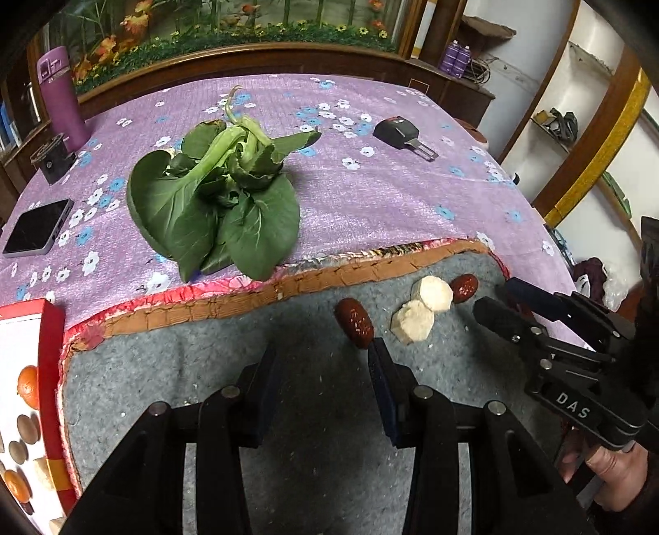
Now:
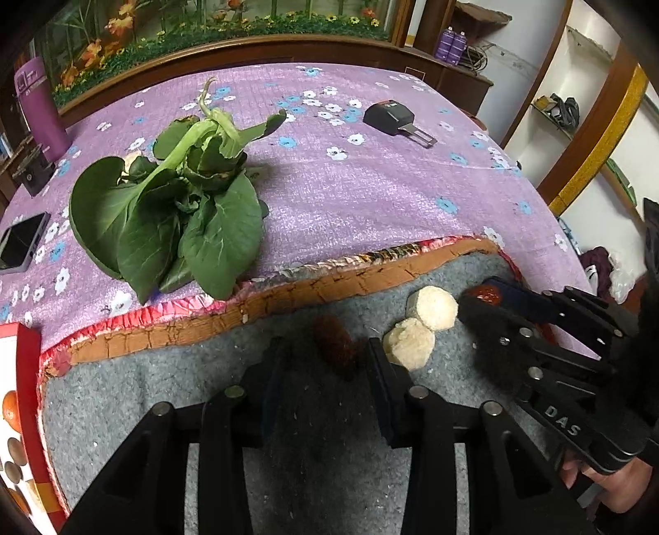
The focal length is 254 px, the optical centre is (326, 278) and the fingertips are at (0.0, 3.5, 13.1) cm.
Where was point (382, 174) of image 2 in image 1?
[391, 184]
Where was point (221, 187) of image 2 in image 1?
[263, 186]
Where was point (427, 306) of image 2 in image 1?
[428, 291]
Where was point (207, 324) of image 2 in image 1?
[246, 300]
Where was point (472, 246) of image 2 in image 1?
[466, 246]
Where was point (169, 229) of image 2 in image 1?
[213, 219]
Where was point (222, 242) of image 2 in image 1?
[258, 233]
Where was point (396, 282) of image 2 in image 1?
[402, 272]
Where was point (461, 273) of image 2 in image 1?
[457, 267]
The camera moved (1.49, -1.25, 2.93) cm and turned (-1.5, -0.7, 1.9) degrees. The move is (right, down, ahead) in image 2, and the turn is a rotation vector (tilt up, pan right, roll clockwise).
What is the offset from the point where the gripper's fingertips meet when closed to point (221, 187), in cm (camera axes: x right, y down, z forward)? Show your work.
Same point in image 1: (263, 186)
Lens distortion: too large to triangulate
Estimated depth ≈ 11.5 cm
Right of the camera ≈ -5.3 cm
Down from the camera ≈ -4.6 cm
Offset = (right, down, depth) - fingertips = (-5.3, -4.6, 11.5) - (0.0, 3.5, 13.1) = (-5.3, -8.1, -1.6) cm
Between the fingers? no
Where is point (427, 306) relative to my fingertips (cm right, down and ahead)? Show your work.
Same point in image 1: (428, 291)
Lens distortion: small
Corrected for the turn = (428, 291) rotated by (1.5, 0.7, -1.9) degrees = (432, 281)
Shift in y = 281 - 306 = -25 px
Pixels from centre = 281 - 278 = 3 px
Depth = (focal length × move down - pixels from centre × move ahead) / shift = (254 × (-1.25) - 3 × 2.93) / (-25) = (-317.5 - 8.79) / (-25) = -326.29 / (-25) = 13.1 cm
Right of the camera ≈ 5.5 cm
Down from the camera ≈ 1.5 cm
Offset = (right, down, depth) - fingertips = (5.5, 1.5, 13.1) - (0.0, 3.5, 13.1) = (5.5, -2.0, 0.0) cm
Between the fingers? no
